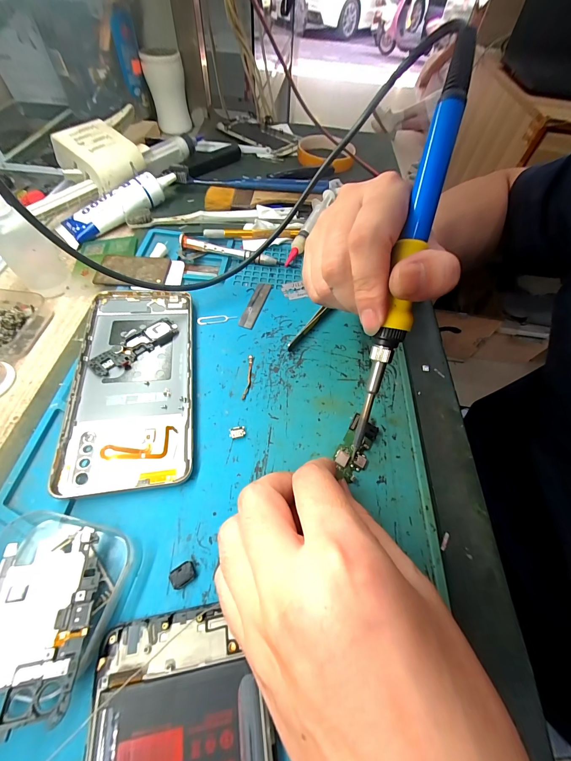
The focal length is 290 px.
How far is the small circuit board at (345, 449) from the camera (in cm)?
19.1
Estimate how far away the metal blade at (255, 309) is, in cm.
25.7
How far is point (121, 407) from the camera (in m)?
0.200
